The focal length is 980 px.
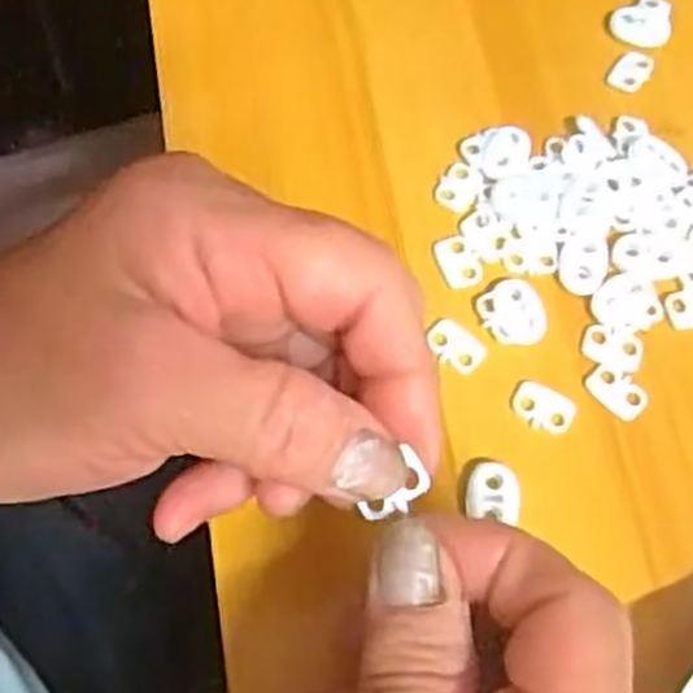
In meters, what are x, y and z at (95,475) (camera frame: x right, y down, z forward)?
(-0.050, 0.026, 0.195)

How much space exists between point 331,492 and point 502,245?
14.6cm

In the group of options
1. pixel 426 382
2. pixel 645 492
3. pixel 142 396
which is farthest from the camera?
pixel 645 492

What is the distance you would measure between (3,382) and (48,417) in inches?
0.46

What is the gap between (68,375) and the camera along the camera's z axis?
184mm

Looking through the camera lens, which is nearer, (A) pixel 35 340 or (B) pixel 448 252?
(A) pixel 35 340

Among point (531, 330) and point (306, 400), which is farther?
point (531, 330)

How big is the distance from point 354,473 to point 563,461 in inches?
4.42

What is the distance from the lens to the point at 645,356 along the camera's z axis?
317mm

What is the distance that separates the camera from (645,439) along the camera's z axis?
30.7 centimetres

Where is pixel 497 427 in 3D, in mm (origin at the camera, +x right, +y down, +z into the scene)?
(46, 25, 305)

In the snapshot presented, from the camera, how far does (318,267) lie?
0.202 m

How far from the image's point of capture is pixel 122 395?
0.603ft

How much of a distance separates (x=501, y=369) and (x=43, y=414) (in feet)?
0.544

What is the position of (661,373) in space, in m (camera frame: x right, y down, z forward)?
(0.099, 0.008, 0.315)

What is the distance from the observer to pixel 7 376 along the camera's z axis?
0.610 ft

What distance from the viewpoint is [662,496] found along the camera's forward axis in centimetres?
30.1

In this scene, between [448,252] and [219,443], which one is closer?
[219,443]

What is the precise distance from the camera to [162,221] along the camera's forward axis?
0.618 ft

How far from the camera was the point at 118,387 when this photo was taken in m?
0.184

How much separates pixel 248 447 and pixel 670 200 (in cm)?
20.7

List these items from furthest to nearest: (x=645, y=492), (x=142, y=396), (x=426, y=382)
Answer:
1. (x=645, y=492)
2. (x=426, y=382)
3. (x=142, y=396)
